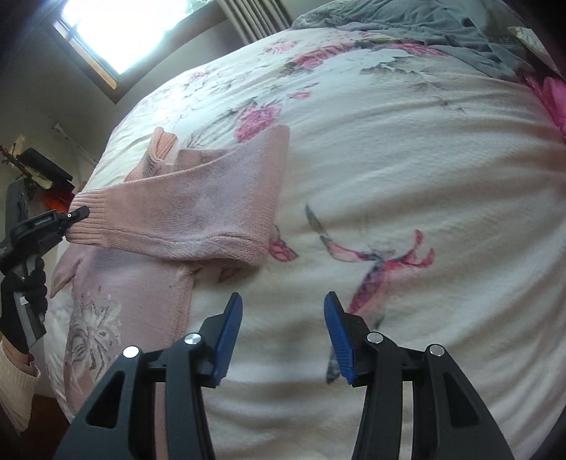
Report the point-to-point distance between the point at [406, 389] and the sleeve located at [212, 209].
=> 23.9 cm
Which of the point at [257, 170] and the point at [149, 231] is the camera farther from?
=> The point at [149, 231]
Could you tell me how far apart the point at [257, 170] and the point at [336, 108] really are?
=> 11.4 cm
Compared with the point at [335, 67], is the point at [336, 108] closer to the camera? True or false?
=> True
How far off is the sleeve located at [212, 209] from whoever took this picture?
=> 21.7 cm
how far away is the point at [172, 243] from the camera in this shot
=> 22.8 cm
Based on this photo, what's the distance between the point at [335, 67] and the point at [386, 368]?
=> 37.3 cm
